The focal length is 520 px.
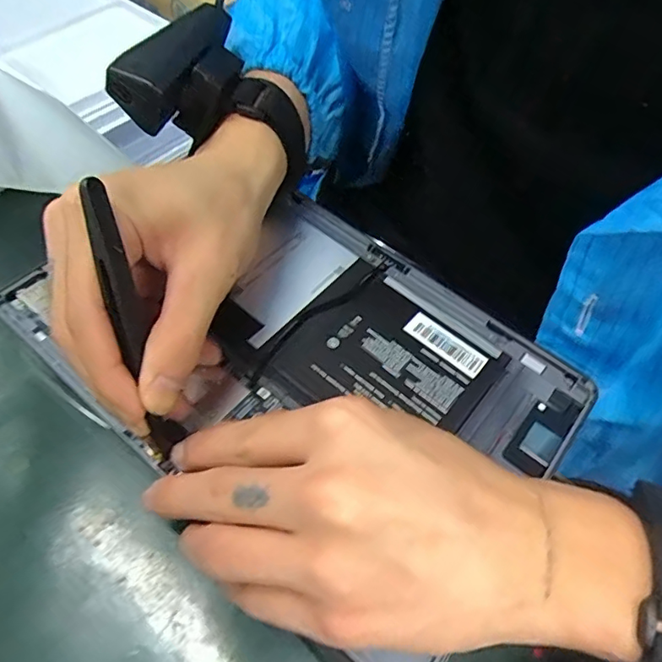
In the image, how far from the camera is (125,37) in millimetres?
775

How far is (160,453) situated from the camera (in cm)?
22.3

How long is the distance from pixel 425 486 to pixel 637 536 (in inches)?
3.07

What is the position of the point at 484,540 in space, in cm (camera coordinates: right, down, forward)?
(4.9, 6.7, 16.7)

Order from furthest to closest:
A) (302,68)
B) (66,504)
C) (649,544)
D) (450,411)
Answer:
1. (66,504)
2. (302,68)
3. (450,411)
4. (649,544)

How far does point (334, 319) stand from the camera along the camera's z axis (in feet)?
0.89

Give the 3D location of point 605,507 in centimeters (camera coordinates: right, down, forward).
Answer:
(9.7, 6.3, 18.5)

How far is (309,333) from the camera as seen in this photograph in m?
0.27

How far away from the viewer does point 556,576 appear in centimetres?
17.0

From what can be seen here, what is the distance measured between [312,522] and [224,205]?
0.13 meters

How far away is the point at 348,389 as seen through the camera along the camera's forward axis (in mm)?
250

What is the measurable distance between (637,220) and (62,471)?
1.840 ft

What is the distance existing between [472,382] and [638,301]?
8.0cm

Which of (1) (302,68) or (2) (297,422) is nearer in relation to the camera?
(2) (297,422)

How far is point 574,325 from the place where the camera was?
24.8 centimetres

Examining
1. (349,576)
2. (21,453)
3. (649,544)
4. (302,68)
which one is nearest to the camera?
(349,576)

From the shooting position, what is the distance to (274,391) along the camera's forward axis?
0.810ft

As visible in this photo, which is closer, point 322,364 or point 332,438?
point 332,438

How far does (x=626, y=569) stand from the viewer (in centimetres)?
17.2

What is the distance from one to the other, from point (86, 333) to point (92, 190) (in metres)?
0.05

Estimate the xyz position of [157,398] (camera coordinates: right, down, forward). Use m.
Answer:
(-0.068, 0.026, 0.203)

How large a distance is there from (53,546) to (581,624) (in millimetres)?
560

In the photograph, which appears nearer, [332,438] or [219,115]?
[332,438]
